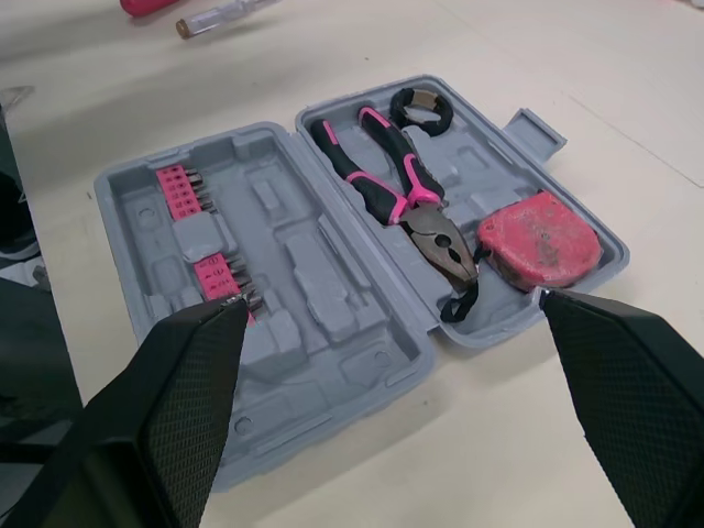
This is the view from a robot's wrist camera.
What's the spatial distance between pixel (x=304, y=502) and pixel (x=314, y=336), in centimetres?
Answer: 7.1 centimetres.
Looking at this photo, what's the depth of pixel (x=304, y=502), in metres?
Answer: 0.176 metres.
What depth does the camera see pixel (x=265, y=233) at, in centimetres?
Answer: 24.8 centimetres.
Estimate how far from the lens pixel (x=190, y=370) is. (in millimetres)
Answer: 69 millimetres.
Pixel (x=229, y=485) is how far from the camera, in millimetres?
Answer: 168 millimetres.
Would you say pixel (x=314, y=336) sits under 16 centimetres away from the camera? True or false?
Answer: False.
